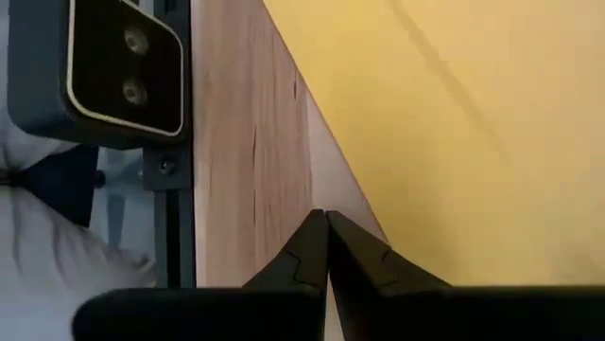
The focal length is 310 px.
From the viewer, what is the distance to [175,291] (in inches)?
1.36

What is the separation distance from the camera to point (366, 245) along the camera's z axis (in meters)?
0.076

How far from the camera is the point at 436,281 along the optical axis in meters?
0.060

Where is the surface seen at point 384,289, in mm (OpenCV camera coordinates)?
(15, 22, 57)

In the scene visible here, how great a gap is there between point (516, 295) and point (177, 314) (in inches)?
1.52

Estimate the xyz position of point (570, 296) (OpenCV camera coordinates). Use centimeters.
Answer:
(3.1, 1.4, 3.5)

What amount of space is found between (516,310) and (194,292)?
0.120ft

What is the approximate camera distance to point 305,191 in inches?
4.47

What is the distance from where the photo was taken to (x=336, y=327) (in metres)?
0.098

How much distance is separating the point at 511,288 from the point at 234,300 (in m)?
0.033

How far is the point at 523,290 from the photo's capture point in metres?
0.037

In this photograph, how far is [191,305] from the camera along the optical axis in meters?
0.034

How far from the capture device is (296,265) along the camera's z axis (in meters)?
0.064

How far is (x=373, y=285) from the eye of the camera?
0.195 feet

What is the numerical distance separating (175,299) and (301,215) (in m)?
0.080

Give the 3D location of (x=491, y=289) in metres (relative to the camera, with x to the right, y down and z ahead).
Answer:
(0.023, 0.014, 0.037)
